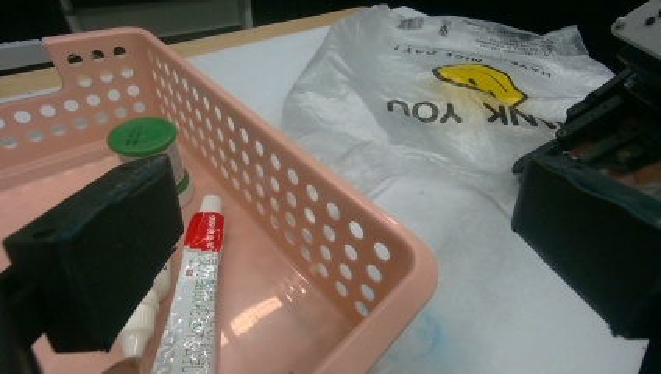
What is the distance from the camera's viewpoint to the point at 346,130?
0.327m

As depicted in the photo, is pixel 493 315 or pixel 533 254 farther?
pixel 533 254

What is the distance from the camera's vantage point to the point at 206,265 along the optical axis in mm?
189

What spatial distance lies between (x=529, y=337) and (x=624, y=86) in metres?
0.194

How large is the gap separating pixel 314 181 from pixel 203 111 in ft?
0.365

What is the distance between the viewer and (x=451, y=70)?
430mm

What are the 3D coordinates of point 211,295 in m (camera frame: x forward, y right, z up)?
(0.179, -0.063, -0.057)

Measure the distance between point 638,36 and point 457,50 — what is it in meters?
0.287

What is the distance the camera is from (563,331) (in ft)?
0.651

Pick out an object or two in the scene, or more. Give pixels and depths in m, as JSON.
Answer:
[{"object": "pink basket", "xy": [328, 226], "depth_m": 0.167}]

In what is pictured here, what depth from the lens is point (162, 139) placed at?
207mm

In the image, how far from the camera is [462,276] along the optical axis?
21.9cm

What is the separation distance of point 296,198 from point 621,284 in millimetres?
138

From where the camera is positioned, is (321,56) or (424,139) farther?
(321,56)

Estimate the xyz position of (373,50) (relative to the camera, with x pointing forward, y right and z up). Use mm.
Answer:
(441, 55, 179)

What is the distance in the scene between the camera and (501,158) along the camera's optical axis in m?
0.313

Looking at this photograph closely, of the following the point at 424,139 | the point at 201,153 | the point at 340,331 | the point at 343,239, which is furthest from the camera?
the point at 424,139

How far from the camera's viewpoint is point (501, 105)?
383 millimetres
